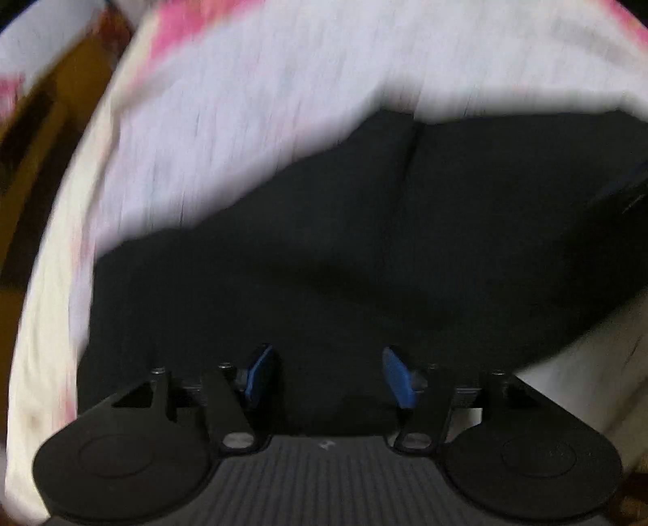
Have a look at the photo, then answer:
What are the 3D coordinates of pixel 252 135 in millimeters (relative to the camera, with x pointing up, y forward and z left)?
(134, 250, 69)

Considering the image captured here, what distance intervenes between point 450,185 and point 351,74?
0.609 ft

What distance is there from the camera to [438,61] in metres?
0.24

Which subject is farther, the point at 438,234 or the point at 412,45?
the point at 412,45

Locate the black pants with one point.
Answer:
[324, 251]

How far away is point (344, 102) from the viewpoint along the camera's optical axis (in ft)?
0.78

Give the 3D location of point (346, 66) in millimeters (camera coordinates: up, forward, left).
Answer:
(225, 260, -21)

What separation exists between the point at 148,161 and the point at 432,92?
29.1cm

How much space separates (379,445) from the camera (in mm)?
60

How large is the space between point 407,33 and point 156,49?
51.5 cm

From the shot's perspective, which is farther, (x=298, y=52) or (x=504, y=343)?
(x=298, y=52)

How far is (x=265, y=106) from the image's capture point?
260 mm

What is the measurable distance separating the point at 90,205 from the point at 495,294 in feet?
1.24

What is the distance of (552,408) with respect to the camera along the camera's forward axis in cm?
6.1

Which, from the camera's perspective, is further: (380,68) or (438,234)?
(380,68)

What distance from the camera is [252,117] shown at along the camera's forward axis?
0.26 metres

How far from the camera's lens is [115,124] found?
32.2 cm

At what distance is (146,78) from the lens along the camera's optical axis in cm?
36.1
